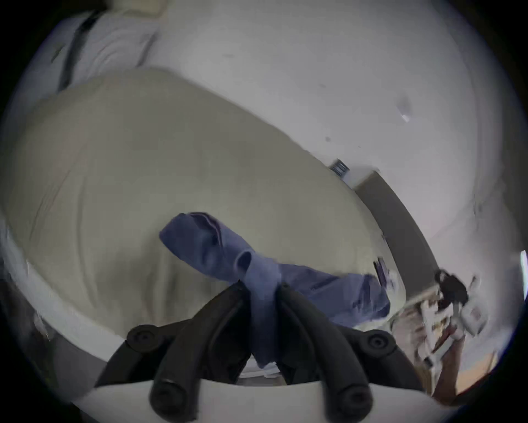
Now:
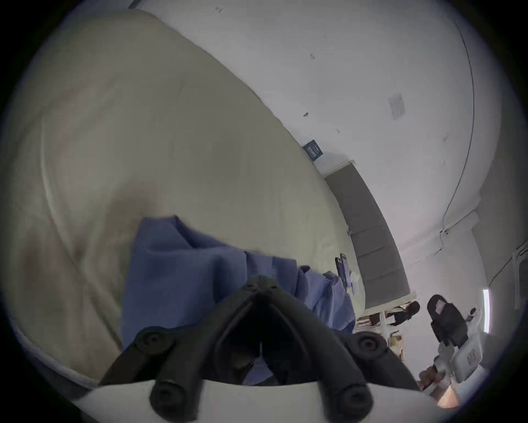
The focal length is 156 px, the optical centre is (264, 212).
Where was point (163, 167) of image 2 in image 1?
[274, 237]
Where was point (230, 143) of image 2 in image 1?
[291, 203]
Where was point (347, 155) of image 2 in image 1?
[371, 165]
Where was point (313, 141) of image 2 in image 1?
[337, 160]
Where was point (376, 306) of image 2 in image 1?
[415, 296]
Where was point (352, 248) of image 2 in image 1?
[388, 249]
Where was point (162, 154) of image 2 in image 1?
[270, 229]
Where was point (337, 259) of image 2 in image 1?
[375, 262]
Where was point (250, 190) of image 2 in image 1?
[311, 233]
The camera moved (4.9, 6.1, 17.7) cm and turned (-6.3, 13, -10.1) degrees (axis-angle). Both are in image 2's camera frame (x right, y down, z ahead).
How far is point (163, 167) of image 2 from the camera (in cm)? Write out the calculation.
In image 1: (274, 237)
Lens distortion: too large to triangulate
Depth ≈ 13.9 cm
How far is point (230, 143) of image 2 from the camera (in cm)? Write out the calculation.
In image 1: (291, 203)
Lens distortion: too large to triangulate
Depth ≈ 27.3 cm
